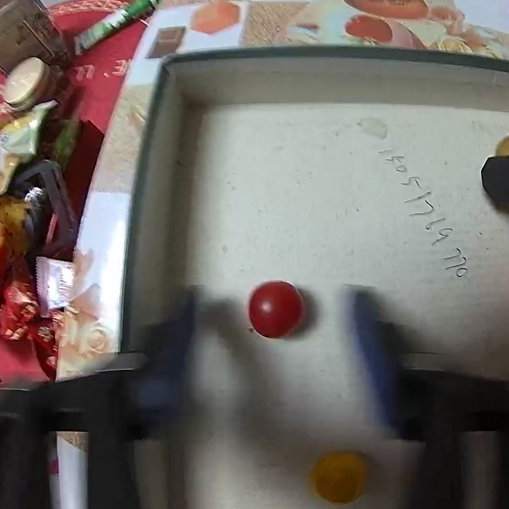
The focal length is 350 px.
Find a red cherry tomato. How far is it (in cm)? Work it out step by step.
Position in the image: (275, 306)
Endpoints: (248, 309), (304, 309)
Size in the image = 304 - 248 = 56 px
Real size: about 1.9 cm
Distance from the camera = focal length * real size / size in the image = 350 * 1.9 / 56 = 11.9 cm
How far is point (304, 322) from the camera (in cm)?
12.9
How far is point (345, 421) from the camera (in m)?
0.115
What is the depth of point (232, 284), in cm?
13.6
